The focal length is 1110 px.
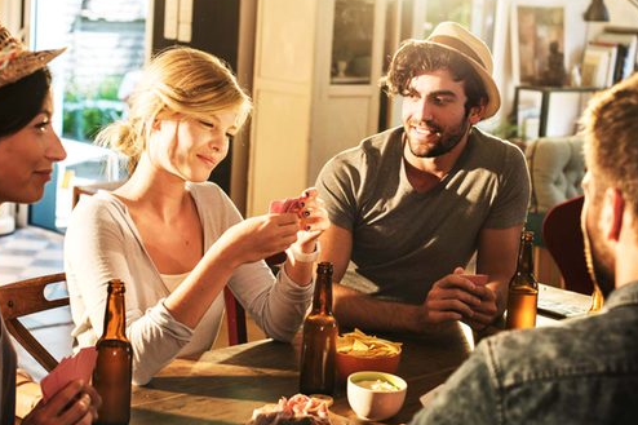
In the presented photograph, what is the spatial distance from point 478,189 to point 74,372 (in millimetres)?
1401

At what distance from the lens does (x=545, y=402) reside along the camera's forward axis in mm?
1090

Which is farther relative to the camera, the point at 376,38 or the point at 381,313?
the point at 376,38

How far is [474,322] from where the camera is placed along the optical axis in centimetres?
239

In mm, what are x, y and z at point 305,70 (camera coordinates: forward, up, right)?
(5536, 709, -68)

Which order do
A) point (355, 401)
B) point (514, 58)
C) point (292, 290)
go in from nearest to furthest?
point (355, 401)
point (292, 290)
point (514, 58)

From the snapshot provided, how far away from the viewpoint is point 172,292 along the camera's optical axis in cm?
226

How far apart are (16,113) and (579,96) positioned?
21.4 feet

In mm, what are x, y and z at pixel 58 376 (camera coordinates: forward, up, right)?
(1663, -244, -388)

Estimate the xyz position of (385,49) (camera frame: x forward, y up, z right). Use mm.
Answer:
(5939, 872, 357)

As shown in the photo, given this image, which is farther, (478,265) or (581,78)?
(581,78)

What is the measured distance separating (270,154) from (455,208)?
9.87 feet

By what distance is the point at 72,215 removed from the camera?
88.2 inches

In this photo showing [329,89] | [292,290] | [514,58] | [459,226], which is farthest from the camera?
[514,58]

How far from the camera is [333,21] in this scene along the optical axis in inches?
221

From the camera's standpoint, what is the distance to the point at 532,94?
7302 millimetres

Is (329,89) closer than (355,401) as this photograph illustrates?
No

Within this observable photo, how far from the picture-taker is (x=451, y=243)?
2780 mm

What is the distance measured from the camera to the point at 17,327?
2377 mm

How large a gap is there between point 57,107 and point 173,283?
501 centimetres

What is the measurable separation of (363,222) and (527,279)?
0.58 meters

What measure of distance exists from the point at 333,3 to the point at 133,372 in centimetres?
382

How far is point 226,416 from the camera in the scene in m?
1.86
